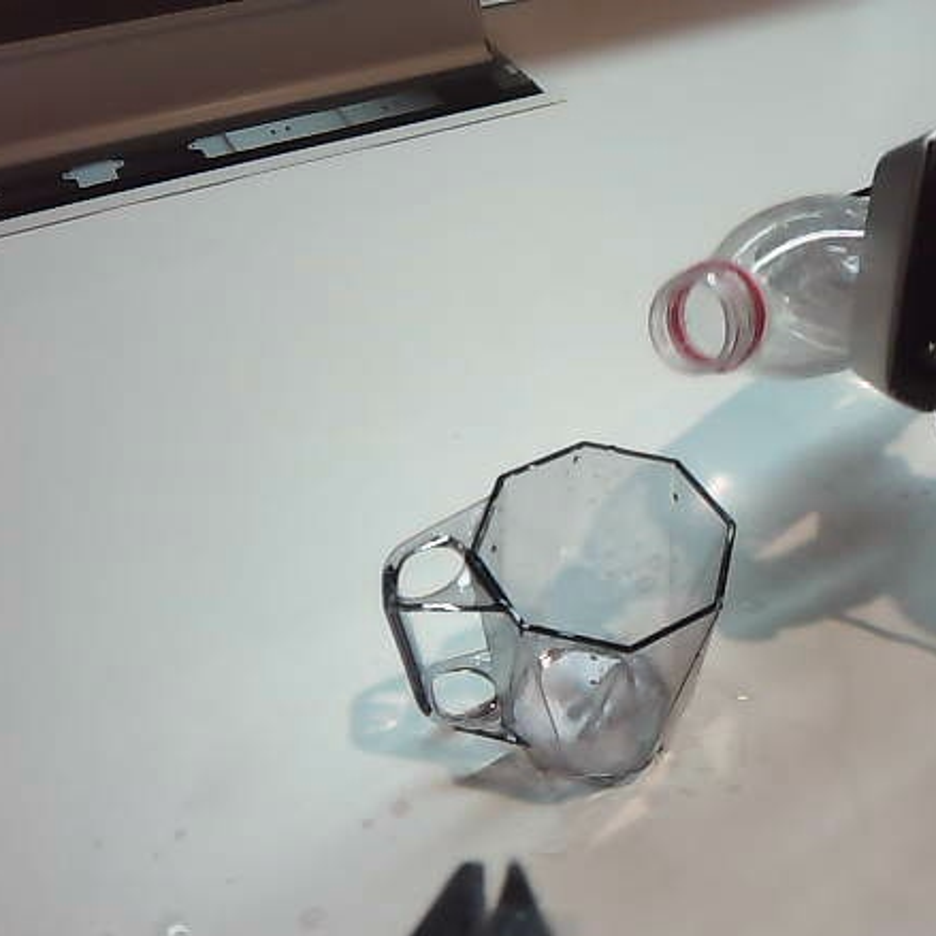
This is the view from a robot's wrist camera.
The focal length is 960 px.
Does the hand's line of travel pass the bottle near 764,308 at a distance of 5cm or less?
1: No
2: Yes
1

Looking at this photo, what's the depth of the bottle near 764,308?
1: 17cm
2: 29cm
2

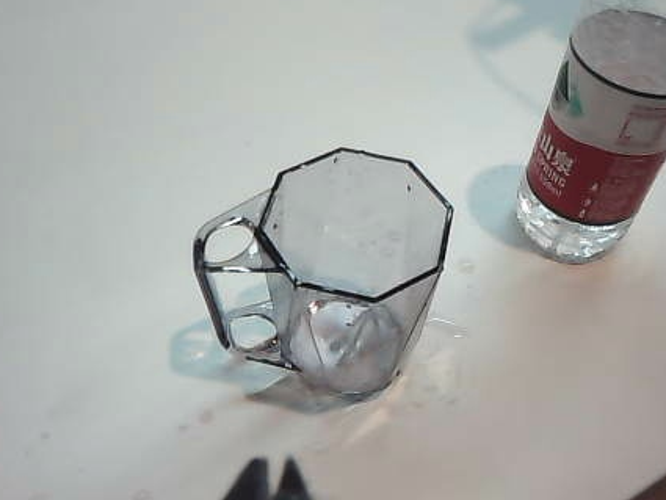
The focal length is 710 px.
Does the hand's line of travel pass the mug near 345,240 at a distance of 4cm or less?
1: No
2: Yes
1

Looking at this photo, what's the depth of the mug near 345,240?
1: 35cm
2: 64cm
1

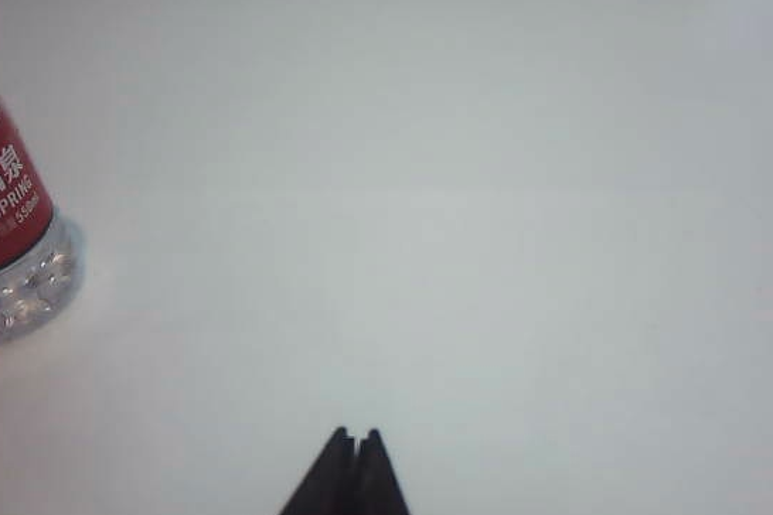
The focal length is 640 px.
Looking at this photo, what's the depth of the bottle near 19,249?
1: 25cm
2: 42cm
1

